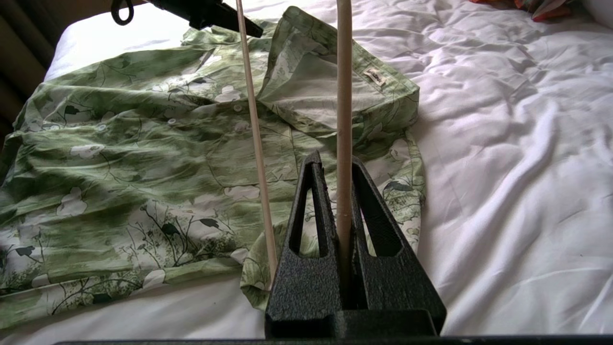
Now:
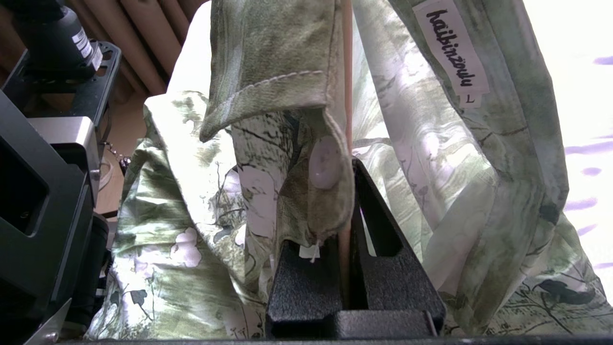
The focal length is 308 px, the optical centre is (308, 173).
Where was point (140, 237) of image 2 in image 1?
[21, 209]
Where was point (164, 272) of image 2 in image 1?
[52, 227]
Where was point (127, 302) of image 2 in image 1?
[13, 257]
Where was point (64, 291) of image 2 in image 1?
out of view
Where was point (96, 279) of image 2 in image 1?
out of view
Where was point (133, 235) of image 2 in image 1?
[14, 210]
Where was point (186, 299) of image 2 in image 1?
[75, 241]
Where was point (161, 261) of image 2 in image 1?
[47, 220]
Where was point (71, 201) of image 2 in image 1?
out of view
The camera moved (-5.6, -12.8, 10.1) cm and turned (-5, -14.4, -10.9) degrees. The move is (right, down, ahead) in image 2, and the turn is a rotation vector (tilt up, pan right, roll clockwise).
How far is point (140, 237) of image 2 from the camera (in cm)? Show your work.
Match in image 1: (21, 209)
Lens distortion: small
With the camera's turn undone = (21, 209) rotated by (5, 14.4, 10.9) degrees = (141, 139)
Parallax in y = 139 - 237 = -98 px
Pixels from centre = 139 - 173 = -34 px
Depth = (focal length × move down - pixels from centre × move ahead) / parallax = (308 × (-12.8) - (-34) × 10.1) / (-98) = (-3942.4 - (-343.4)) / (-98) = -3599 / (-98) = 36.7 cm
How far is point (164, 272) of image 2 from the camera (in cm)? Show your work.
Match in image 1: (52, 227)
Lens distortion: small
With the camera's turn undone = (52, 227) rotated by (5, 14.4, 10.9) degrees = (161, 159)
Parallax in y = 159 - 272 = -113 px
Pixels from centre = 159 - 173 = -14 px
Depth = (focal length × move down - pixels from centre × move ahead) / parallax = (308 × (-12.8) - (-14) × 10.1) / (-113) = (-3942.4 - (-141.4)) / (-113) = -3801 / (-113) = 33.6 cm
